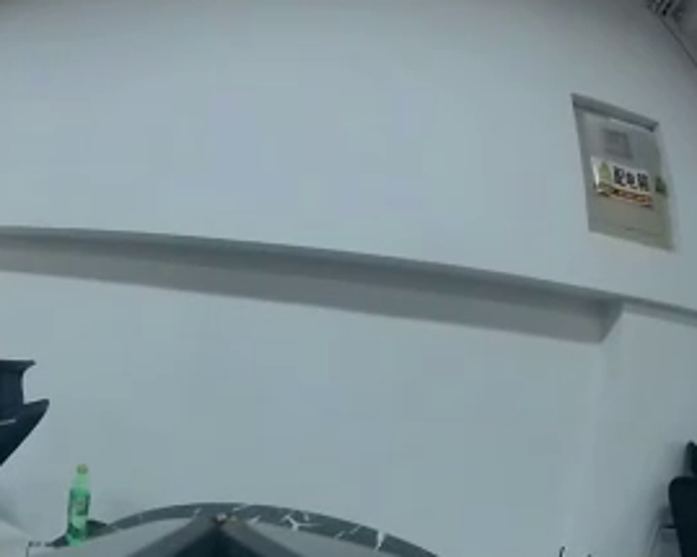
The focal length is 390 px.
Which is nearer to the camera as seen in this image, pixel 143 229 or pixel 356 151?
pixel 143 229

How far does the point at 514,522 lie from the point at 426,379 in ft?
2.005

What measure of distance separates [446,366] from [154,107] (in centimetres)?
134.2

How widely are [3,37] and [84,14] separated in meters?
0.455

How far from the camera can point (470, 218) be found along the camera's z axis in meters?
1.281

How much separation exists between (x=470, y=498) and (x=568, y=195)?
3.489ft

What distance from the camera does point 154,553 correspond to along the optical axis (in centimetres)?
7.1

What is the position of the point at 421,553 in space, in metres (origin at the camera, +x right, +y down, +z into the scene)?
(0.205, 0.622, 0.807)

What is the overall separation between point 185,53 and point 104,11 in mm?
498

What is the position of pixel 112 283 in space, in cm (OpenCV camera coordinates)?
(-83.5, 0.1, 122.9)

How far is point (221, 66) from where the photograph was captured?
1.286 metres

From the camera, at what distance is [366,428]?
1233 millimetres

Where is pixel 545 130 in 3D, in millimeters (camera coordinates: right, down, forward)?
(719, -526, 1400)

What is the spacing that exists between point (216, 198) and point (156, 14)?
0.887 metres

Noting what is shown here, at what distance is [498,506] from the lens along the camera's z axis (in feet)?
4.074

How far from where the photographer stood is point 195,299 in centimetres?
125.2

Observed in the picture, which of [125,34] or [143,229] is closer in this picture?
[143,229]

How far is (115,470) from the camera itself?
1.085m

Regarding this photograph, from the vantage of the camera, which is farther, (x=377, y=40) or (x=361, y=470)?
(x=377, y=40)

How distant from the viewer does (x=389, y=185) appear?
126.7 cm

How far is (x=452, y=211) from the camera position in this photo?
4.190ft
